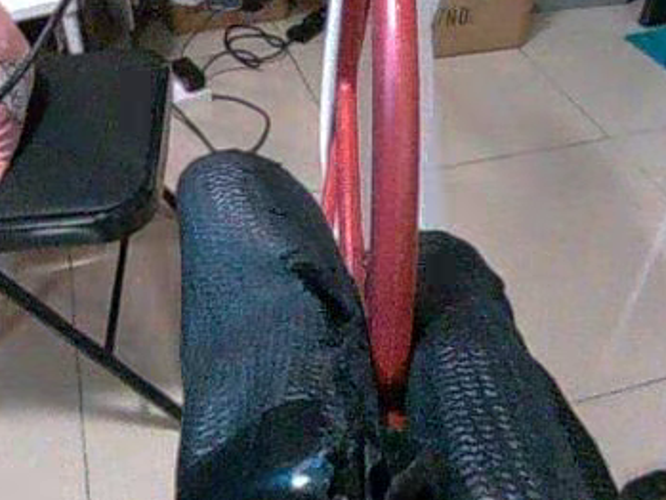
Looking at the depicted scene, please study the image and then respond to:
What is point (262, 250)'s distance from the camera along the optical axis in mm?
75

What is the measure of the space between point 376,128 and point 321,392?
0.024 m

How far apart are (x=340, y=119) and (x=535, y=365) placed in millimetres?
64

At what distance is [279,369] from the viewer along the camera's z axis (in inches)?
2.49

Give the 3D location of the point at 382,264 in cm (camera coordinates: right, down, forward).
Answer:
(0.4, 0.1, 7.0)

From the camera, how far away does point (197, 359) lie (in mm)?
68

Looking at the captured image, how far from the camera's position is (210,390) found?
6.5cm

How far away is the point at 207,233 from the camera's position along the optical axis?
0.083 meters

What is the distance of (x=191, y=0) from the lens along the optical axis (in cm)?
39.5

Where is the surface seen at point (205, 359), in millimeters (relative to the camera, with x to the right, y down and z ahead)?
(-11, 9, 68)

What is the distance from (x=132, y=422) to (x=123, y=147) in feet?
1.311

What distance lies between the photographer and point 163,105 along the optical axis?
1004 mm

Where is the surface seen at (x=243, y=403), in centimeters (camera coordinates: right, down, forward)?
(-0.7, 1.2, 6.2)

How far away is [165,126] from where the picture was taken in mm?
983

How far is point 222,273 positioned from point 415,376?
0.021m

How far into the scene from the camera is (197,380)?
6.7cm
